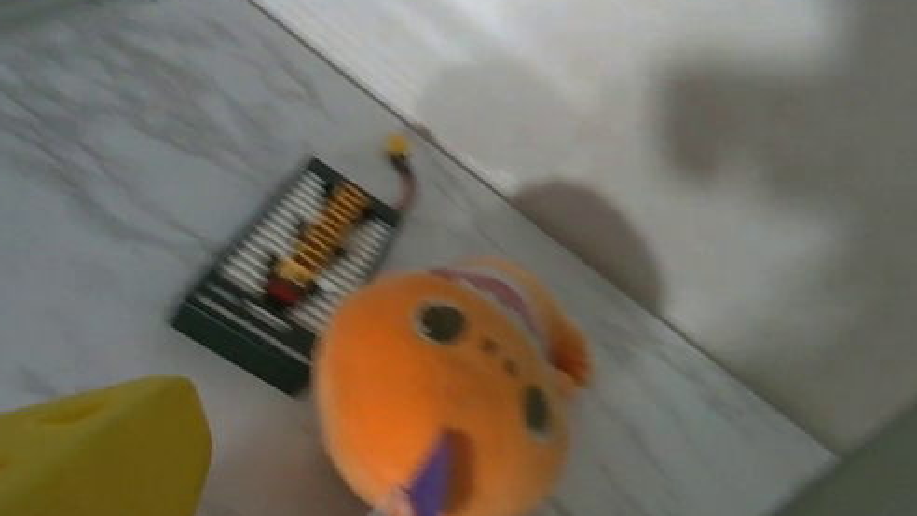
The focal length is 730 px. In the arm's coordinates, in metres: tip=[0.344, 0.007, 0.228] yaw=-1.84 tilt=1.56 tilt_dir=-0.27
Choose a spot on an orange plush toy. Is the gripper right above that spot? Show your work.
Orange plush toy: at (448, 371)
Spot straight below the gripper: below the image
Offset right in the image ~ 0.036 m
Offset up in the image ~ 0.141 m
Image right, in the arm's axes = (cos(yaw), sin(yaw)) = (cos(-1.84), sin(-1.84)) = (-0.266, -0.964)
Image up, in the arm's axes = (-sin(yaw), cos(yaw)) = (0.964, -0.266)
Move = offset right * image right + offset up * image up = 0.036 * (-0.266, -0.964) + 0.141 * (0.964, -0.266) = (0.126, -0.072) m
Target = tip + move = (0.344, 0.007) + (0.126, -0.072) = (0.470, -0.065) m
Distance to move = sqrt(0.126**2 + (-0.072)**2) = 0.145 m
Lined up (within 0.02 m)? 0.145 >= 0.02, so no
